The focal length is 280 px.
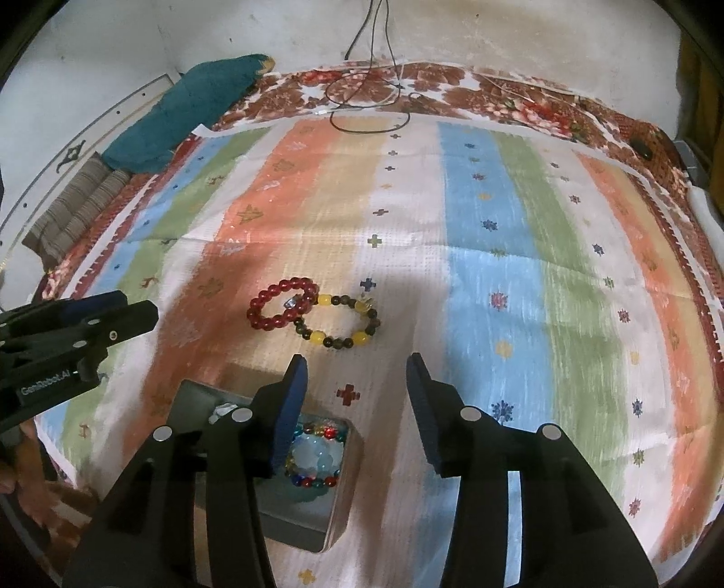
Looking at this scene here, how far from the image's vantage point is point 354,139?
473 mm

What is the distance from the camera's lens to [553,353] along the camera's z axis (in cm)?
22.8

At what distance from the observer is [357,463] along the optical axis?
0.619 ft

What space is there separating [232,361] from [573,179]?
0.631 metres

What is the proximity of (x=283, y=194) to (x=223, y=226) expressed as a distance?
0.104 metres

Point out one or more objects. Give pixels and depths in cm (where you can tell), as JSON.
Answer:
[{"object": "multicoloured bead ring", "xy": [317, 452]}, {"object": "metal tin", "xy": [312, 516], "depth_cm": 16.9}]

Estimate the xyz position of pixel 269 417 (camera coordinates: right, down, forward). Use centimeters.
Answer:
(-2.9, 3.9, 8.0)

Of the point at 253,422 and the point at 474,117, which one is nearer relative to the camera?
the point at 253,422

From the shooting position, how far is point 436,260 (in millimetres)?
292

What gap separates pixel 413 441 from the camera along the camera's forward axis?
199 millimetres

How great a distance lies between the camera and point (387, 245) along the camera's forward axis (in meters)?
0.314

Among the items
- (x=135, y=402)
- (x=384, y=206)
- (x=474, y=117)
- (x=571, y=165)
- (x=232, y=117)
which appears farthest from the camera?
(x=232, y=117)

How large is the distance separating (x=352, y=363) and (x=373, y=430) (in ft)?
0.211

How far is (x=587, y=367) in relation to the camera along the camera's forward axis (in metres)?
0.211

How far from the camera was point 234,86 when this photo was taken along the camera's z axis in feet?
2.186

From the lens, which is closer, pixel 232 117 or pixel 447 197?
pixel 447 197

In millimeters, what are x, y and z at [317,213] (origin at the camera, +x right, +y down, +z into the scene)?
(-59, -111, 362)

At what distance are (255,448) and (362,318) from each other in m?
0.208
